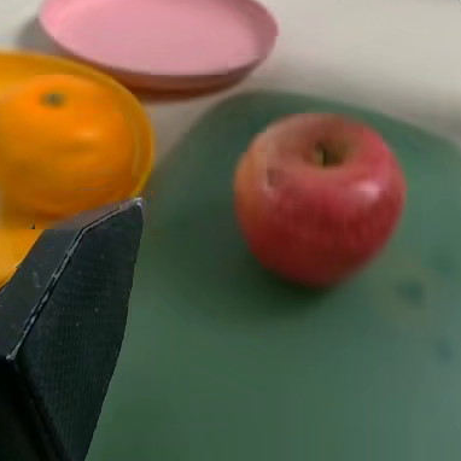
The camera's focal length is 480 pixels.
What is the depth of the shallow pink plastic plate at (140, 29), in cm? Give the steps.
Physical span: about 18.5 cm
Opposite edges: (40, 21), (274, 41)
Span in the image = sqrt((274 - 40)^2 + (41 - 21)^2) = 235 px
Depth = focal length * physical span / span in the image = 480 * 18.5 / 235 = 37.8 cm
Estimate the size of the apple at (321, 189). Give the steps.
Physical span: about 7.8 cm
Opposite edges: (256, 255), (377, 134)
Span in the image = sqrt((377 - 256)^2 + (255 - 134)^2) = 171 px
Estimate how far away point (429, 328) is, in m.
0.219
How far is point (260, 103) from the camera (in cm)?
35.5
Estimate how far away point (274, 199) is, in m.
0.195
